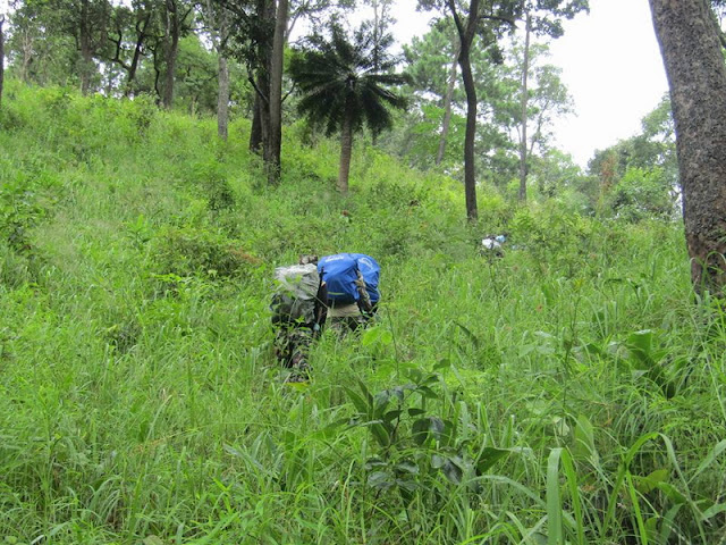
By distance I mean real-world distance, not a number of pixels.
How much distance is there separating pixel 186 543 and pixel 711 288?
2.98 m

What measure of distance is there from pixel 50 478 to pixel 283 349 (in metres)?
1.60

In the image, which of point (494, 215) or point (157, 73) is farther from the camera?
point (157, 73)

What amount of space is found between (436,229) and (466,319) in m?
4.43

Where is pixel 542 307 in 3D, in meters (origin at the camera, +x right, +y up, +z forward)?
(1.27, -0.24, 3.29)

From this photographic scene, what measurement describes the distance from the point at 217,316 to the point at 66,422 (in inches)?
71.6

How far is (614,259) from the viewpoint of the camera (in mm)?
4680

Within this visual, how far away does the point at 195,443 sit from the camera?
212 centimetres

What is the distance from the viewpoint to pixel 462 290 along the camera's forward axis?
4.32 meters

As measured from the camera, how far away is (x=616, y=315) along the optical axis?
107 inches

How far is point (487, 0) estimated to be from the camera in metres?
11.5

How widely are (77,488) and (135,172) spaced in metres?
8.36

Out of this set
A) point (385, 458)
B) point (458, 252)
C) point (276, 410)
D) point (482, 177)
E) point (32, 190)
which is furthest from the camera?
point (482, 177)

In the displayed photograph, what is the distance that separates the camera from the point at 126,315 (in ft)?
11.8

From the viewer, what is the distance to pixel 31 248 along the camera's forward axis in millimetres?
4438

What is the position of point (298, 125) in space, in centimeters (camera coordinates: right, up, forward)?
(-230, 528, 1672)

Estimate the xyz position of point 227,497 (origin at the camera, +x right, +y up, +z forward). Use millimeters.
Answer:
(-496, -825, 1704)

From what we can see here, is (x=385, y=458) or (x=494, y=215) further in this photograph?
(x=494, y=215)

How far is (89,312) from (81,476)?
1.89 m

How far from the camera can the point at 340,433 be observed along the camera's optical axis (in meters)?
1.98

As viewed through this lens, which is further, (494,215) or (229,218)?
(494,215)

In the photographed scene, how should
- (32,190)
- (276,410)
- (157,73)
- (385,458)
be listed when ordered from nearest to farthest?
(385,458), (276,410), (32,190), (157,73)

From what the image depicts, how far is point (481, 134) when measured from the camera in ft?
113
